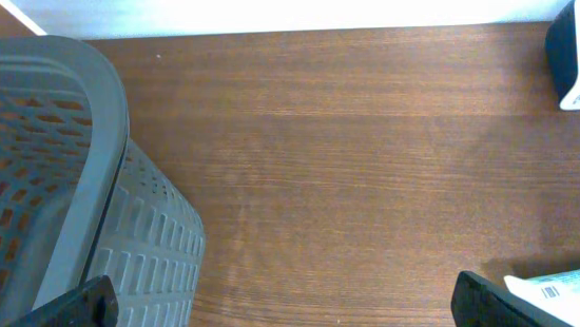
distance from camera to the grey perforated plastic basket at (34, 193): 0.435 meters
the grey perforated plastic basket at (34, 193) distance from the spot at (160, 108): 0.203 meters
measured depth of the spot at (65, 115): 0.265 meters
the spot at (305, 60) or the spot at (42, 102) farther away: the spot at (305, 60)
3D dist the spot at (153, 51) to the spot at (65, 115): 0.346 meters
